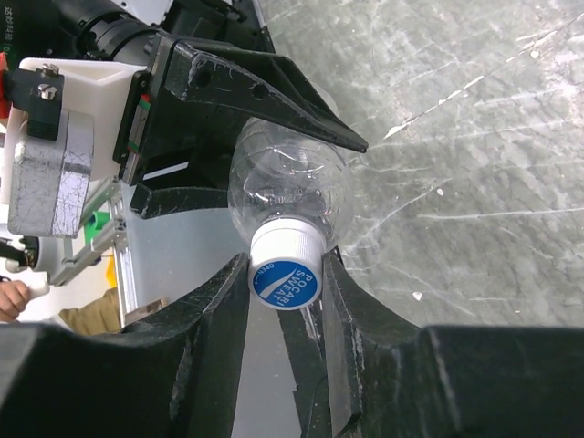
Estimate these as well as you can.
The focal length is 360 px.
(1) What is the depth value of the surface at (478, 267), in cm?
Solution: Its depth is about 32.6 centimetres.
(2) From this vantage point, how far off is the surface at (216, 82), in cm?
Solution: Around 16.0 centimetres.
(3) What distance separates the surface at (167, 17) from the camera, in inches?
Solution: Depth: 17.6 inches.
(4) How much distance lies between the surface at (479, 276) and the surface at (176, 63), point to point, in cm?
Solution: Roughly 30.3 centimetres.
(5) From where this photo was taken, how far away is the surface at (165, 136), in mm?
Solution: It's about 181 millimetres away.
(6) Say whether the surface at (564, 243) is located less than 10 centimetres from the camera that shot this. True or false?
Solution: False
